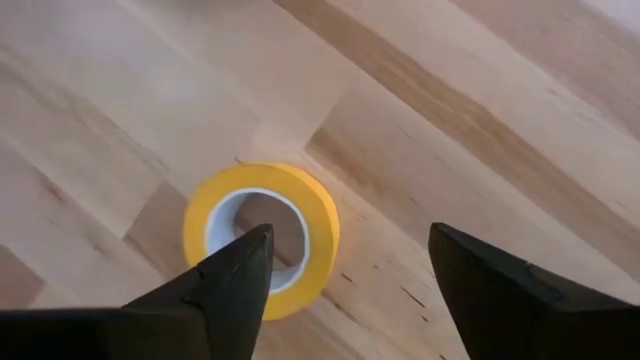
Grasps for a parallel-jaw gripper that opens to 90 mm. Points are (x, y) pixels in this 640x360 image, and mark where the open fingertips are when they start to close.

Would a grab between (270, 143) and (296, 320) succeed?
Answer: Yes

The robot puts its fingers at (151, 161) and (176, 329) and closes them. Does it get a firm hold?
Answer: No

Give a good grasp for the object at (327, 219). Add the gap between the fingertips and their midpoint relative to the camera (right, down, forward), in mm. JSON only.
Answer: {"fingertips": [[224, 149], [331, 306]], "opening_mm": 84, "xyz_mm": [-21, 21, 143]}

